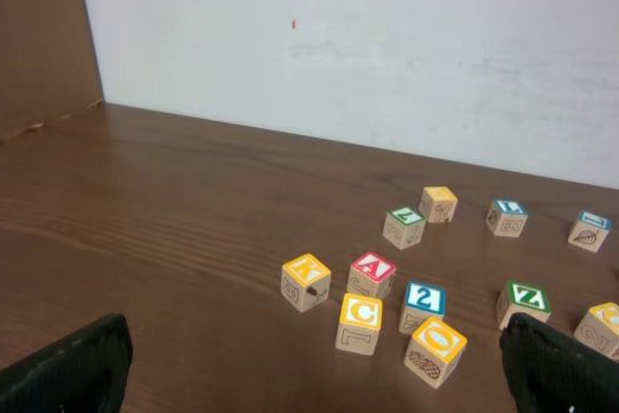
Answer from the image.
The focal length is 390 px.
<question>Current distance from fingertips to the wooden cube seen at column 610, row 330 in millimetres? Roughly is fine. Just the number.</question>
<answer>302</answer>
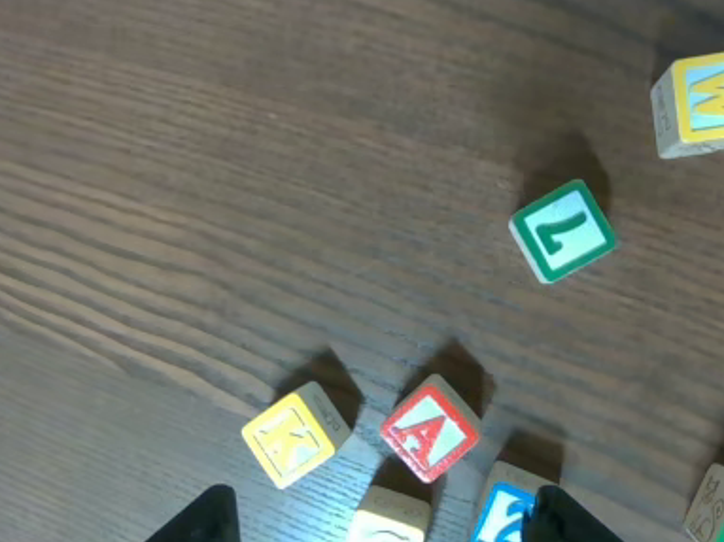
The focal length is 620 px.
<question>Current distance from fingertips to the yellow-faced cube seen at column 299, row 433 in millimetres? Roughly is fine. Just the number.</question>
<answer>157</answer>
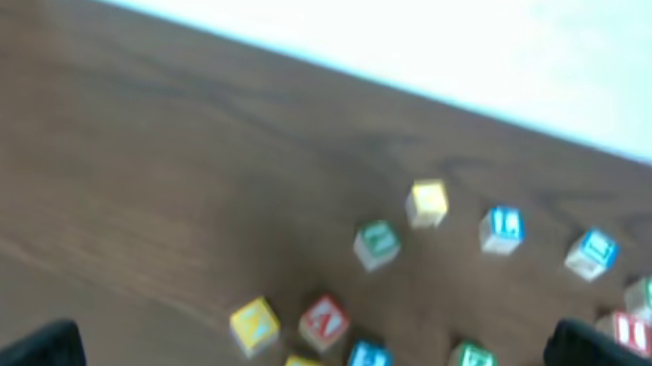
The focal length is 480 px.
<question>Current distance from fingertips to the block seen at column 253, row 320 in millimetres? Roughly is fine. Just the number.</question>
<answer>304</answer>
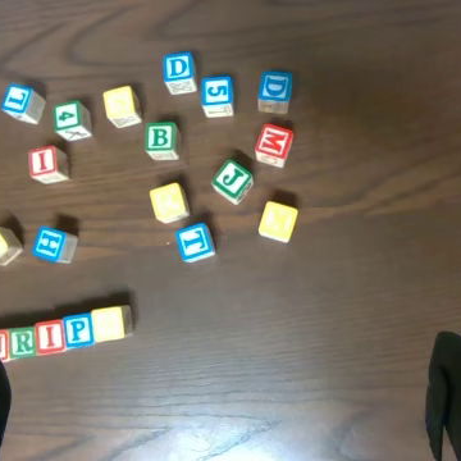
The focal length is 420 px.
<question>Current distance from fingertips to the block seen at column 23, row 103 in millimetres? Roughly is fine. Just the number.</question>
<answer>442</answer>
